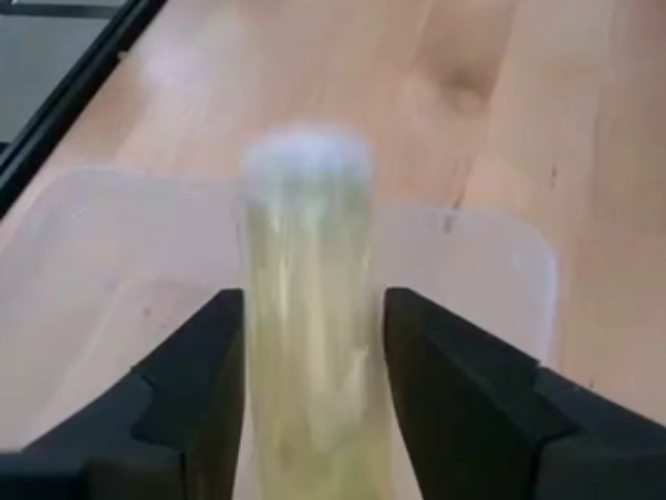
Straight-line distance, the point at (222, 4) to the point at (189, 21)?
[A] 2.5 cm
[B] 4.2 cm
[A] 2.5 cm
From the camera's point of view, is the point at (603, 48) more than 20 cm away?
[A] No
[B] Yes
[B] Yes
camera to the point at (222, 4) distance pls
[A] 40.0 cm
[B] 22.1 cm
[A] 40.0 cm
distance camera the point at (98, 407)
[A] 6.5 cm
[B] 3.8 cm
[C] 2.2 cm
[A] 6.5 cm
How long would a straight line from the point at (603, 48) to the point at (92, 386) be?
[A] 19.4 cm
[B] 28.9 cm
[B] 28.9 cm
